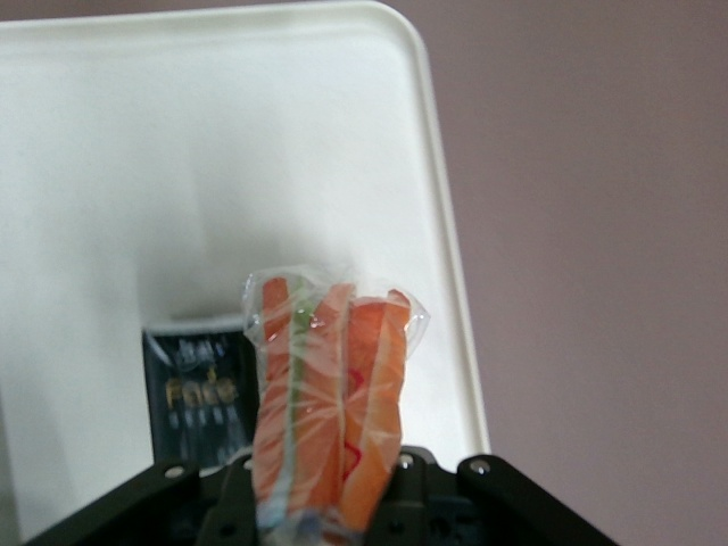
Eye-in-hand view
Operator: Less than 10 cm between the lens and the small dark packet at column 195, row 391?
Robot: Nope.
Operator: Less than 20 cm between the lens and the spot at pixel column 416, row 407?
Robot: Nope.
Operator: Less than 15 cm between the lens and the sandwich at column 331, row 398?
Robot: Yep.
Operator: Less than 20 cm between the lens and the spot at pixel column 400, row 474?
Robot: Yep.
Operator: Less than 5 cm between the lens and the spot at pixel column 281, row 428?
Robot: Nope.
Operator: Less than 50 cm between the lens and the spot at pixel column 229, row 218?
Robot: Yep.
